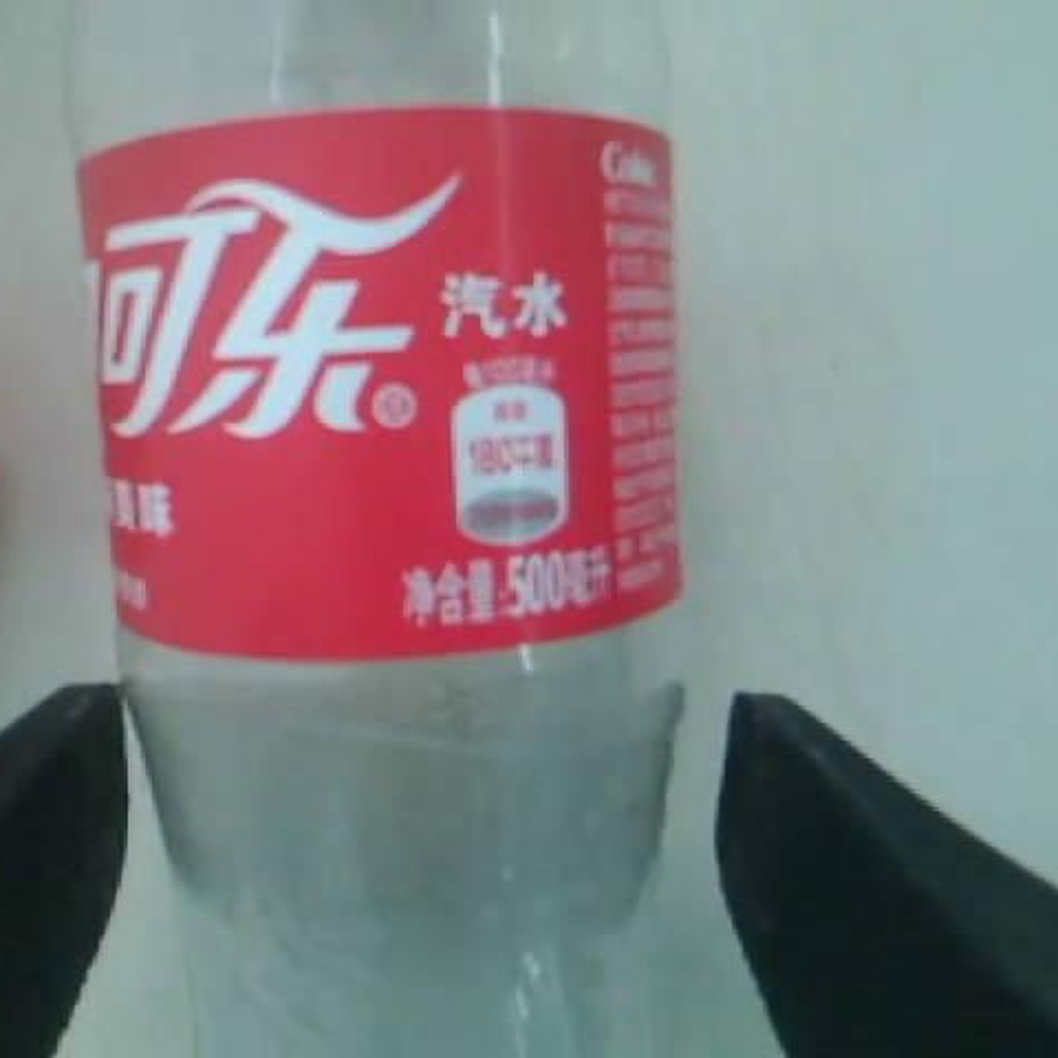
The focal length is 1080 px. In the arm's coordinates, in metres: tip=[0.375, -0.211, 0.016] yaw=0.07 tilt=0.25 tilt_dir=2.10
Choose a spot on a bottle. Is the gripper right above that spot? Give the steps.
Bottle: pixel (384, 375)
Spot straight below the gripper: (438, 769)
Offset right in the image ≈ -0.003 m
Offset up in the image ≈ 0.044 m
Image right, in the arm's axes = (cos(yaw), sin(yaw)) = (cos(0.07), sin(0.07)) = (0.998, 0.070)
Image up, in the arm's axes = (-sin(yaw), cos(yaw)) = (-0.070, 0.998)
Move = offset right · image right + offset up · image up = -0.003 · (0.998, 0.070) + 0.044 · (-0.070, 0.998) = (-0.006, 0.044) m
Goal = tip + move = (0.375, -0.211) + (-0.006, 0.044) = (0.369, -0.167) m
Distance to move = √((-0.006)² + 0.044²) = 0.044 m
Lined up (within 0.02 m)? 0.044 ≥ 0.02, so no
